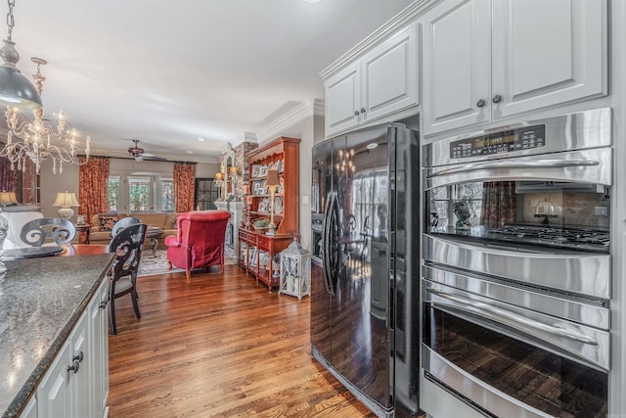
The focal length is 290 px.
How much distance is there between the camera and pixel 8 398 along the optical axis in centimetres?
56

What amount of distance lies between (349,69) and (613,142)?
64.0 inches

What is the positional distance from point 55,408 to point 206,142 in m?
6.59

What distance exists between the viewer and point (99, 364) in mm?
1450

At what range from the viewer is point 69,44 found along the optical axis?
99.3 inches

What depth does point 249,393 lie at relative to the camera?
6.35 ft

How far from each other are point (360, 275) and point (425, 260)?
0.42m

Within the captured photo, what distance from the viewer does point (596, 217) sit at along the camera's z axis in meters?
1.00

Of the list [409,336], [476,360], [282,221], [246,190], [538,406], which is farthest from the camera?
[246,190]

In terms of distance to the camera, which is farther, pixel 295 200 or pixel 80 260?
pixel 295 200

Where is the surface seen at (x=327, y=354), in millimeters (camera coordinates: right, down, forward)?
(103, 1057, 2121)

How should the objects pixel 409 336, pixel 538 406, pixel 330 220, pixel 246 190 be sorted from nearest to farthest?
1. pixel 538 406
2. pixel 409 336
3. pixel 330 220
4. pixel 246 190

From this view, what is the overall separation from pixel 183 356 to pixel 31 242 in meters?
2.00

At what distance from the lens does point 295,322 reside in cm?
307

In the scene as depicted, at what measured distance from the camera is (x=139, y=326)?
2.93 m

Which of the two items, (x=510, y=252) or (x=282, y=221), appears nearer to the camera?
(x=510, y=252)

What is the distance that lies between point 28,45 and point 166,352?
114 inches

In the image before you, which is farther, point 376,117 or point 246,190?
point 246,190

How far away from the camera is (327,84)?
2438 mm

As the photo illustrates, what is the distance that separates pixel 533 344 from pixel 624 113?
85cm

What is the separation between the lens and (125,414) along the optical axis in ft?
5.65

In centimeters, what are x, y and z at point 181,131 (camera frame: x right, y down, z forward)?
(-258, -151, 573)

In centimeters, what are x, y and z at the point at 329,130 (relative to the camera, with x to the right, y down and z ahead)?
(13, -64, 241)
